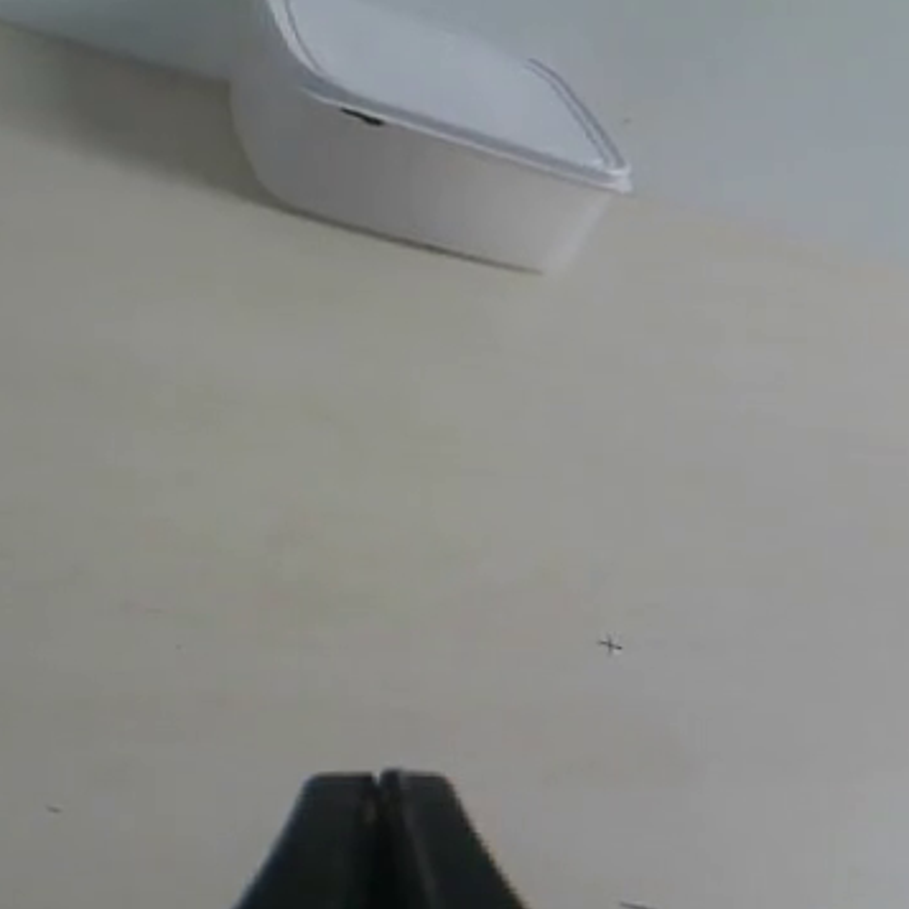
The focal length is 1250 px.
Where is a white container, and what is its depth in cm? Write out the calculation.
Pixel: (421, 128)
Edge pixels: (233, 69), (612, 202)
Size in pixels = √((612 − 233)² + (202 − 69)²) = 402 px
Actual size ≈ 19.5 cm
Distance = focal length × actual size / size in pixels = 1250 × 19.5 / 402 = 60.6 cm
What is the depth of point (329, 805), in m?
0.11
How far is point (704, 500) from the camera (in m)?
0.53
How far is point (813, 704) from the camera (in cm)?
45.6
